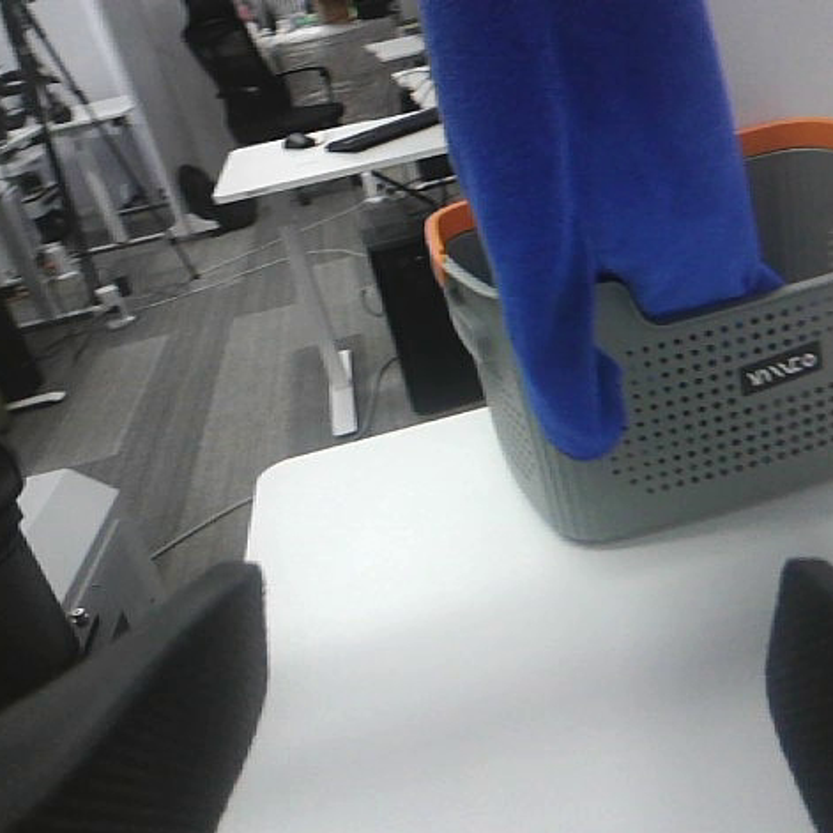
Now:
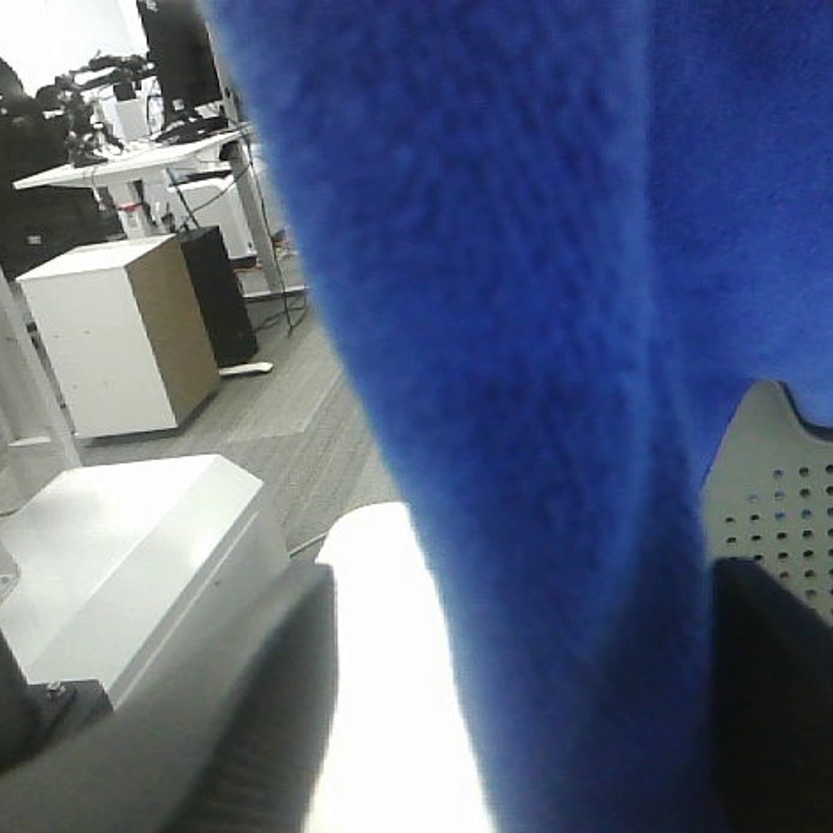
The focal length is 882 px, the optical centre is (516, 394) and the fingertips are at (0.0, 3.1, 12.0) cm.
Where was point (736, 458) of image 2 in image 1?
[603, 345]
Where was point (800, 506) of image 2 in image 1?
[645, 374]
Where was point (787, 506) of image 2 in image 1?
[638, 375]
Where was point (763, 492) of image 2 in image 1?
[622, 367]
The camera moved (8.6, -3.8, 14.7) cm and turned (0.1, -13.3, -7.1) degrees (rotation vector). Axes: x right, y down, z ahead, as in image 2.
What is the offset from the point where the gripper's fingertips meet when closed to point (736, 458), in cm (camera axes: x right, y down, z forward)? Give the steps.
Same point in image 1: (603, 345)
Lens distortion: small
Corrected for the turn = (603, 345) rotated by (-0.1, 13.3, 7.1) degrees = (824, 369)
Shift in y = 369 - 458 = -89 px
Pixels from centre = 369 - 394 = -25 px
Depth = (focal length * move down - pixels from centre * move ahead) / shift = (882 * (-3.8) - (-25) * 14.7) / (-89) = (-3351.6 - (-367.5)) / (-89) = -2984.1 / (-89) = 33.5 cm
Right of the camera = (x - centre x) * depth / focal length = (736 - 516) * 33.5 / 882 = 8.4 cm
Down from the camera = (y - centre y) * depth / focal length = (458 - 394) * 33.5 / 882 = 2.4 cm
From the fingertips = (right, down, depth) - fingertips = (8.4, 2.4, 33.5) - (0.0, 3.1, 12.0) = (8.4, -0.7, 21.5) cm
Would the fingertips close on that exact spot? no
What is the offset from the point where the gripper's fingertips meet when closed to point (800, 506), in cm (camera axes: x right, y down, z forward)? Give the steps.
Same point in image 1: (645, 374)
Lens distortion: small
Corrected for the turn = (645, 374) rotated by (-0.1, 13.3, 7.1) degrees = (867, 405)
Shift in y = 405 - 506 = -101 px
Pixels from centre = 405 - 394 = 11 px
Depth = (focal length * move down - pixels from centre * move ahead) / shift = (882 * (-3.8) - 11 * 14.7) / (-101) = (-3351.6 - 161.7) / (-101) = -3513.3 / (-101) = 34.8 cm
Right of the camera = (x - centre x) * depth / focal length = (800 - 516) * 34.8 / 882 = 11.2 cm
Down from the camera = (y - centre y) * depth / focal length = (506 - 394) * 34.8 / 882 = 4.4 cm
From the fingertips = (right, down, depth) - fingertips = (11.2, 4.4, 34.8) - (0.0, 3.1, 12.0) = (11.2, 1.3, 22.8) cm
Would the fingertips close on that exact spot? no
